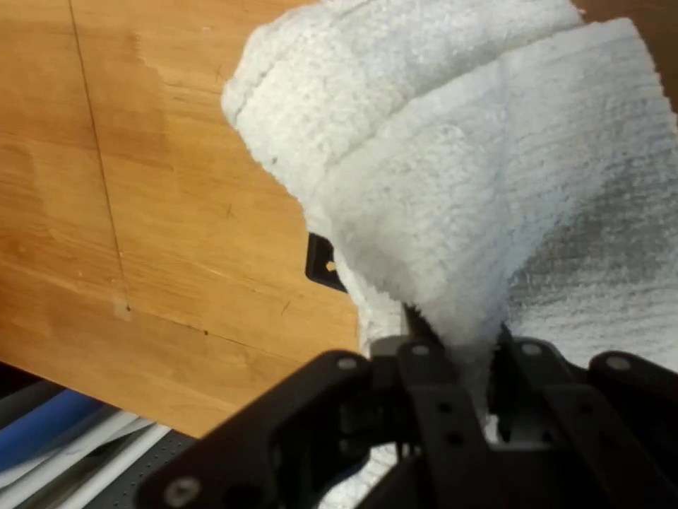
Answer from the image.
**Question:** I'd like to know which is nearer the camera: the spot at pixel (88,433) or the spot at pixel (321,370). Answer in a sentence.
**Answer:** The spot at pixel (321,370) is closer.

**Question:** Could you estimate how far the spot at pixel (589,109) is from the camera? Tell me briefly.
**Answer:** About 14.8 cm.

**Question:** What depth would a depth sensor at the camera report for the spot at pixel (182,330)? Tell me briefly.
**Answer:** Somewhere near 48.8 cm.

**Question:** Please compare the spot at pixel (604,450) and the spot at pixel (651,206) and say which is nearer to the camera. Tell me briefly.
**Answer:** Looks like the spot at pixel (604,450).

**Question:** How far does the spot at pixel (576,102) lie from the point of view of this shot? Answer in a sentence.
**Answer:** I'd estimate 14.7 cm.

